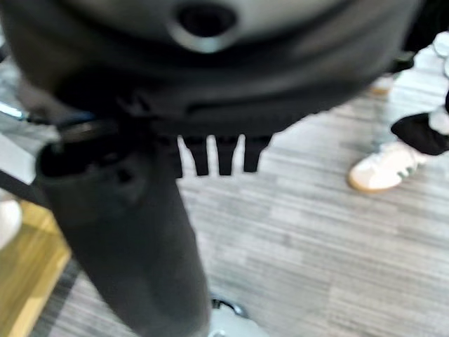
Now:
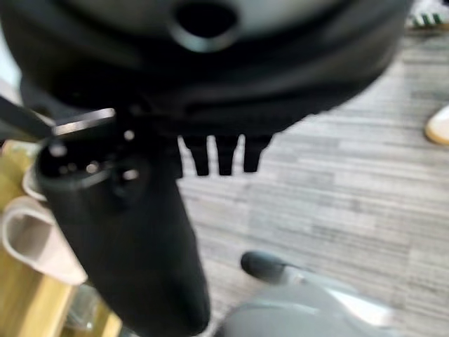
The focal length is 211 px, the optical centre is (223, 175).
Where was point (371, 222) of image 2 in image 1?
[299, 258]
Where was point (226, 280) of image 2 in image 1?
hidden
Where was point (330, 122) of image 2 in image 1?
[272, 159]
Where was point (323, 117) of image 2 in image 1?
[266, 152]
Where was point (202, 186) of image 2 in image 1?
hidden
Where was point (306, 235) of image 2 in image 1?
[240, 268]
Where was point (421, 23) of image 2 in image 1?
hidden
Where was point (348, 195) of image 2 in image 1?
[281, 229]
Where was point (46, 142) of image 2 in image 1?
on the gripper
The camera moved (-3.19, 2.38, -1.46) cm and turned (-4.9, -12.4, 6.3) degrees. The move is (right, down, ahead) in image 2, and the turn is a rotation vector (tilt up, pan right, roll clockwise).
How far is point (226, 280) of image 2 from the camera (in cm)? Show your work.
In image 1: hidden, so can't triangulate
Estimated depth: about 58.1 cm
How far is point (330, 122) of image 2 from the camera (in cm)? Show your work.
In image 1: (272, 159)
Lens distortion: small
Corrected for the turn = (272, 159) rotated by (4.9, 12.4, -6.3) degrees = (321, 130)
Disparity in x = 321 - 330 = -9 px, too small to triangulate
Estimated depth: about 63.9 cm
